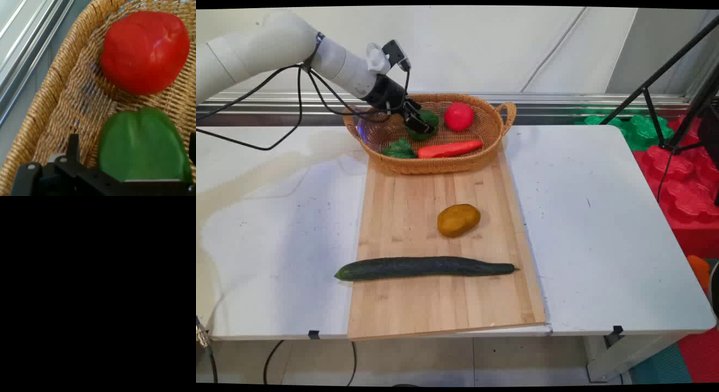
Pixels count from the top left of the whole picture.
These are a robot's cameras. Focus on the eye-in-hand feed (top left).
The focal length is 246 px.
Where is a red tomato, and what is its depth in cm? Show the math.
Pixel: (145, 50)
Edge pixels: (137, 94), (153, 11)
Size in the image = sqrt((153 - 137)^2 + (94 - 11)^2) = 85 px
True size ≈ 7.4 cm
Depth = focal length * true size / size in the image = 246 * 7.4 / 85 = 21.4 cm
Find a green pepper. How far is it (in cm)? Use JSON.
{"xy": [142, 147], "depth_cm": 16.9}
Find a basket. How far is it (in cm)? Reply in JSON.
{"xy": [50, 118], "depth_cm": 20.5}
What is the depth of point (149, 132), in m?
0.173
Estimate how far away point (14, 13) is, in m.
0.384
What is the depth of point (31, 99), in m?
0.333
